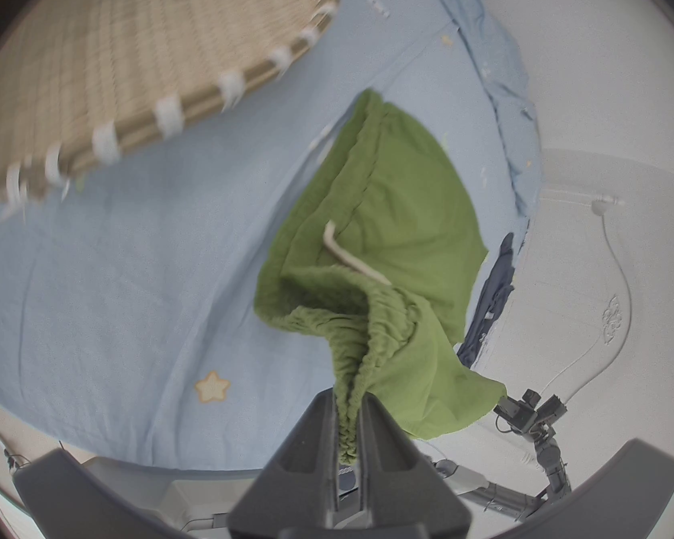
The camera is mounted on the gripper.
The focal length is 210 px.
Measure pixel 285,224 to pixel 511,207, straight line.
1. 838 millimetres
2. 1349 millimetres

1. 838 millimetres

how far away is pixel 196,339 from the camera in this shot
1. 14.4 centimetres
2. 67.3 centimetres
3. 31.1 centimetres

1. 14.4 centimetres

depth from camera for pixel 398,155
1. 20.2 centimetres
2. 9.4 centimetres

1. 20.2 centimetres

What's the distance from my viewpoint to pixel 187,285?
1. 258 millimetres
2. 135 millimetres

2. 135 millimetres

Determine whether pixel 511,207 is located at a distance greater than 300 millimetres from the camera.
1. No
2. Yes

2. Yes

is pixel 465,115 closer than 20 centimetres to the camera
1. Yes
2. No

2. No

